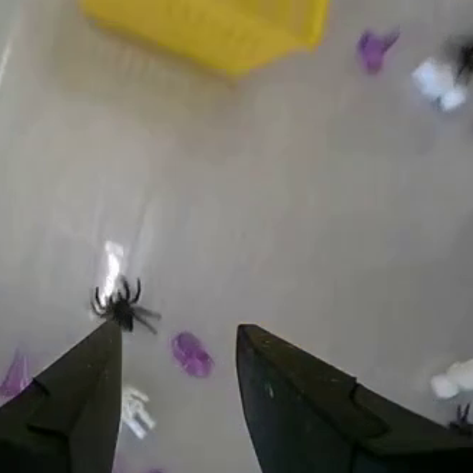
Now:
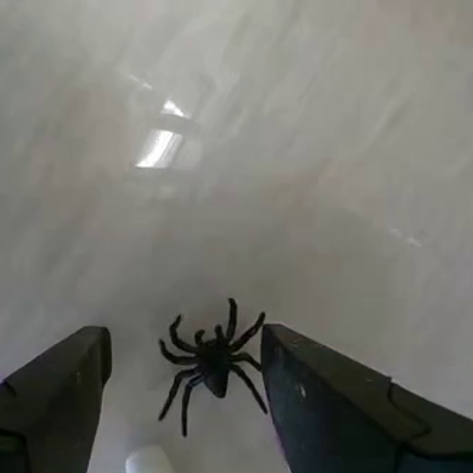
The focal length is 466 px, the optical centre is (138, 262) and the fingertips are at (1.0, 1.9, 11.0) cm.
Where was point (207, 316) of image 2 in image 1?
[111, 286]
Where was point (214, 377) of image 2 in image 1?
[124, 322]
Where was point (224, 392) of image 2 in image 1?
[131, 329]
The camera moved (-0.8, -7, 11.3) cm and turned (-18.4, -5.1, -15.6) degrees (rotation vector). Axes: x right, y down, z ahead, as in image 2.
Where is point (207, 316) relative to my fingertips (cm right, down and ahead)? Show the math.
In image 1: (111, 286)
Lens distortion: small
Without the rotation = (111, 286) rotated by (18.4, 5.1, 15.6) degrees = (167, 132)
Shift in y = 132 - 316 = -184 px
Pixels from centre = 132 - 262 = -130 px
Depth = (focal length × move down - pixels from centre × move ahead) / shift = (466 × (-7) - (-130) × 11.3) / (-184) = (-3262 - (-1469)) / (-184) = -1793 / (-184) = 9.7 cm
Right of the camera = (x - centre x) × depth / focal length = (207 - 138) × 9.7 / 466 = 1.4 cm
Down from the camera = (y - centre y) × depth / focal length = (316 - 262) × 9.7 / 466 = 1.1 cm
From the fingertips = (right, down, depth) - fingertips = (1.4, 1.1, 9.7) - (1.0, 1.9, 11.0) = (0.4, -0.8, -1.3) cm
Between the fingers? maybe
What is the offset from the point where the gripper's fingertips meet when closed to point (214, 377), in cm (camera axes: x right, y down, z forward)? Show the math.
In image 1: (124, 322)
Lens distortion: small
Without the rotation = (124, 322) rotated by (18.4, 5.1, 15.6) degrees = (170, 172)
Shift in y = 172 - 377 = -205 px
Pixels from centre = 172 - 262 = -90 px
Depth = (focal length × move down - pixels from centre × move ahead) / shift = (466 × (-7) - (-90) × 11.3) / (-205) = (-3262 - (-1017)) / (-205) = -2245 / (-205) = 11.0 cm
Right of the camera = (x - centre x) × depth / focal length = (214 - 138) × 11.0 / 466 = 1.8 cm
Down from the camera = (y - centre y) × depth / focal length = (377 - 262) × 11.0 / 466 = 2.7 cm
From the fingertips = (right, down, depth) - fingertips = (1.8, 2.7, 11.0) - (1.0, 1.9, 11.0) = (0.8, 0.8, 0.0) cm
Between the fingers? yes
